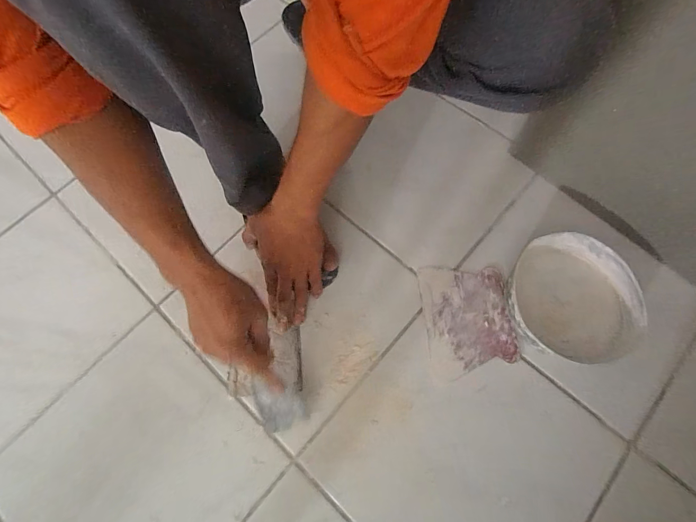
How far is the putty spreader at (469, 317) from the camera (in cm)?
49.7
